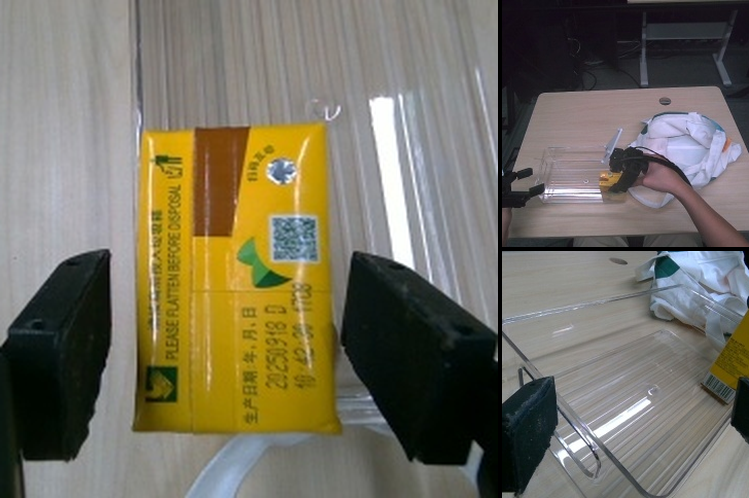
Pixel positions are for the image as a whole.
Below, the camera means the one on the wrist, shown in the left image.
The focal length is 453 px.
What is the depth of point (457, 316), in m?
0.071
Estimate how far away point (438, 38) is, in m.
0.223
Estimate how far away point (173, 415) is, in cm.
8.6
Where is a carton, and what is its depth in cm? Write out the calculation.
Pixel: (237, 274)
Endpoints: (236, 127), (236, 432)
Apparent size = 432 − 127 = 305 px
Physical size ≈ 6.2 cm
Distance from the camera = focal length × physical size / apparent size = 453 × 6.2 / 305 = 9.2 cm
